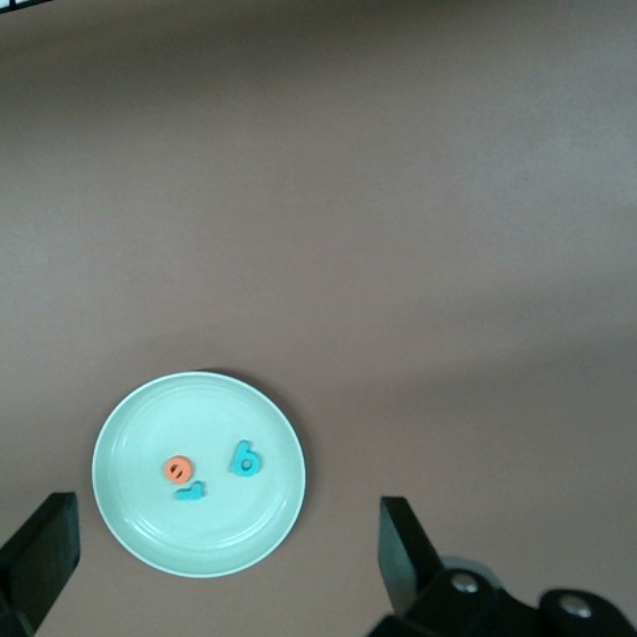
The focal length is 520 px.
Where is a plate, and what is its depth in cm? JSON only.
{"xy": [209, 523], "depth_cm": 50.3}
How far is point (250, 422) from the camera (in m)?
0.491
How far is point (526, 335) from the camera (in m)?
0.477
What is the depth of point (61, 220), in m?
0.482
